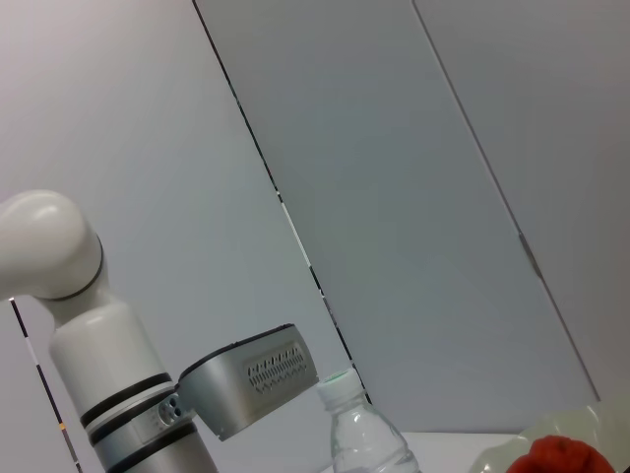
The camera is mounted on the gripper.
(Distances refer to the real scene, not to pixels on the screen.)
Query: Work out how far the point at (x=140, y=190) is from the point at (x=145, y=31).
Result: Looks like 25.6 centimetres.
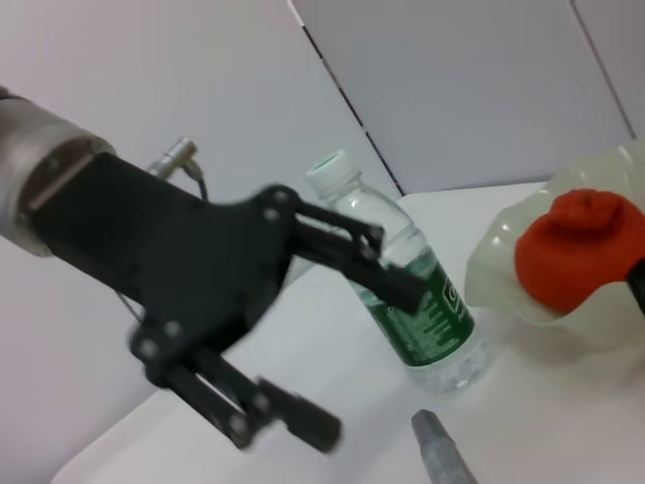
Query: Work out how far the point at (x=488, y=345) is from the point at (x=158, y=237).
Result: Looks like 27.1 centimetres.
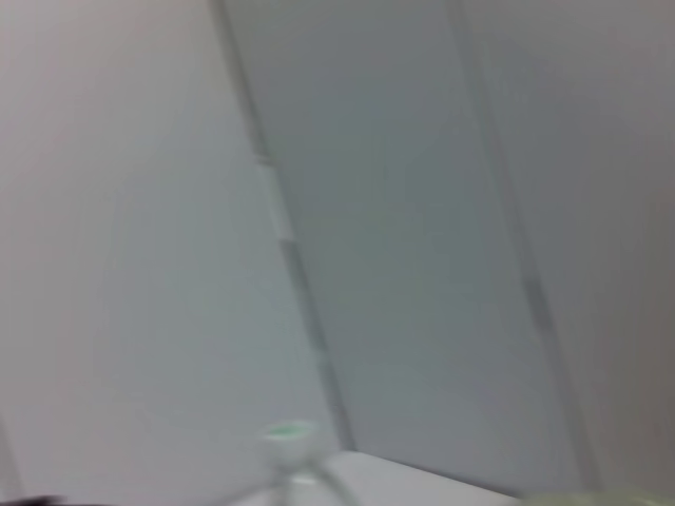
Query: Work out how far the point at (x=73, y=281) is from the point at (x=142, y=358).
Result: Looks like 12.3 centimetres.
